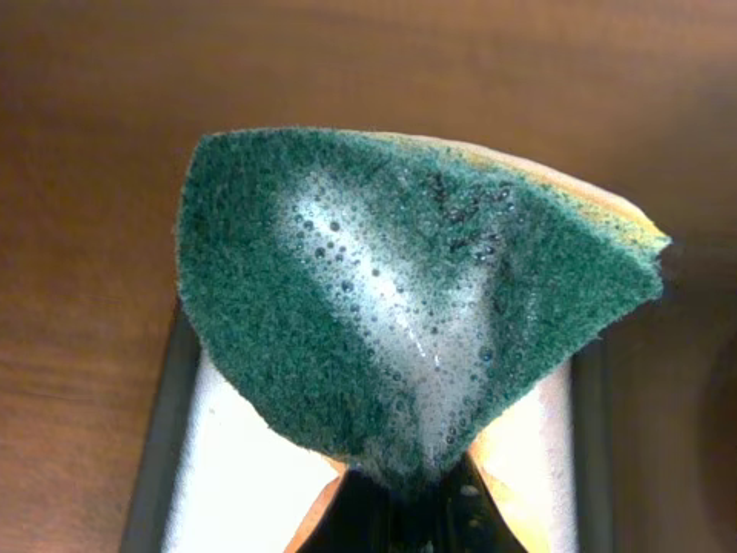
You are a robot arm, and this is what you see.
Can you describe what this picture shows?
A dark gripper pinches a soapy green-and-yellow sponge above a white surface with dark edges, with a brown wood-like surface behind it.
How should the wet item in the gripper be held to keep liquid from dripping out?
Gently, without squeezing it
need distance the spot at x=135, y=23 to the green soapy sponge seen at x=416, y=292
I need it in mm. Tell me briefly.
About 332 mm apart.
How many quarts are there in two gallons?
There are eight quarts in two gallons.
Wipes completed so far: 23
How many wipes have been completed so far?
23 wipes
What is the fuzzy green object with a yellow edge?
A scouring sponge
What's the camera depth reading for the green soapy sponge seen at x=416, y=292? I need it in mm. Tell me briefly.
75 mm from the camera.
